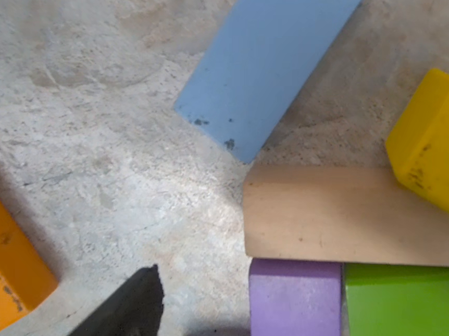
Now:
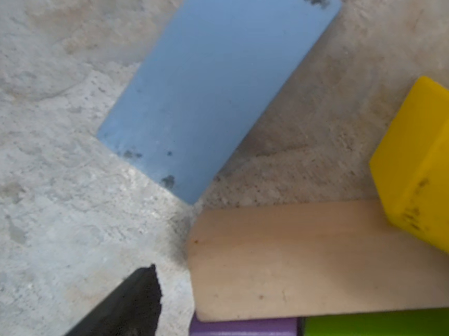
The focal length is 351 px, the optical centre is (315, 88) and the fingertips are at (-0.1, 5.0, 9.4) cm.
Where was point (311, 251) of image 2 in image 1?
[346, 202]
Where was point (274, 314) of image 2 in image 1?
[311, 257]
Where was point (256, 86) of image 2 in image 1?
[297, 65]
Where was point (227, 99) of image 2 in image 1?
[276, 73]
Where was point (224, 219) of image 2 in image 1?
[273, 172]
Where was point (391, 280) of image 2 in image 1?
[414, 229]
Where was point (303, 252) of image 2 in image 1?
[339, 202]
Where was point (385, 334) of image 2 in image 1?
[409, 276]
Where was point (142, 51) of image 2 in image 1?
[205, 42]
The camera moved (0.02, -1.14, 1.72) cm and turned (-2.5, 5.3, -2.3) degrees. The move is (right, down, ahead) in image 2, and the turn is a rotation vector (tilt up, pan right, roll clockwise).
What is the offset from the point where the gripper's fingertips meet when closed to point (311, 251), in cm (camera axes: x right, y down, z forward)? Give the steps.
In image 1: (346, 202)
Lens distortion: small
With the camera's turn undone = (346, 202) rotated by (2.5, -5.3, 2.3) degrees = (309, 185)
Shift in y = 185 − 251 = -66 px
Pixels from centre = 185 − 88 = 97 px
Depth = (focal length × move down − pixels from centre × move ahead) / shift = (351 × (-1.14) − 97 × 1.72) / (-66) = (-400.14 − 166.84) / (-66) = -566.98 / (-66) = 8.6 cm
Right of the camera ≈ -0.1 cm
Down from the camera ≈ 3.7 cm
Offset = (right, down, depth) − fingertips = (-0.1, 3.7, 8.6) − (-0.1, 5.0, 9.4) = (0.0, -1.3, -0.8) cm
If I closed now, would that point be between the fingertips? maybe
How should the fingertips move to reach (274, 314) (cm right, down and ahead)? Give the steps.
In image 1: (311, 257)
Lens distortion: small
With the camera's turn undone = (311, 257) rotated by (2.5, -5.3, 2.3) degrees = (272, 239)
Shift in y = 239 − 314 = -75 px
Pixels from centre = 239 − 88 = 151 px
Depth = (focal length × move down − pixels from centre × move ahead) / shift = (351 × (-1.14) − 151 × 1.72) / (-75) = (-400.14 − 259.72) / (-75) = -659.86 / (-75) = 8.8 cm
Right of the camera ≈ -1.0 cm
Down from the camera ≈ 5.3 cm
Offset = (right, down, depth) − fingertips = (-1.0, 5.3, 8.8) − (-0.1, 5.0, 9.4) = (-0.9, 0.3, -0.6) cm
If I closed now, would that point be between the fingertips? yes
